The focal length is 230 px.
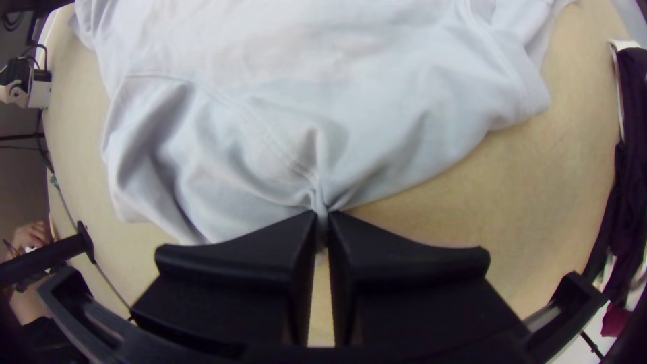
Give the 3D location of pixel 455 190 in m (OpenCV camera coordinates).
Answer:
(0.071, 0.019, 0.110)

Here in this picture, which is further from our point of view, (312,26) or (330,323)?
(330,323)

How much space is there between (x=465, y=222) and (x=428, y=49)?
0.315 feet

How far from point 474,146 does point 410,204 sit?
0.047m

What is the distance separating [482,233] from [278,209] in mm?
119

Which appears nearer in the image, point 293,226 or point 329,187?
point 293,226

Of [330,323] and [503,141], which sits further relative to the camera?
[330,323]

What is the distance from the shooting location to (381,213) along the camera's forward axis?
115 mm

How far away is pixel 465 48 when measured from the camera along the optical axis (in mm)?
96

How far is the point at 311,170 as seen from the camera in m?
0.109

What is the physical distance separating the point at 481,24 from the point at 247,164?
151 mm

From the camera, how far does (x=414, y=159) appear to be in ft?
0.340

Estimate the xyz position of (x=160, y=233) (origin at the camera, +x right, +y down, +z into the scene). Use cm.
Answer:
(-12.5, 6.1, 13.7)

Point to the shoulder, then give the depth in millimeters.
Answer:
(290, 158), 109 millimeters

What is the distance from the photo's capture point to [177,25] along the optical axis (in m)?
0.115

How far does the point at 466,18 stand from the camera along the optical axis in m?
0.094

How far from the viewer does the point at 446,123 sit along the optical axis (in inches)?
3.90

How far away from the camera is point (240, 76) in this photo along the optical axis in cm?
11.3
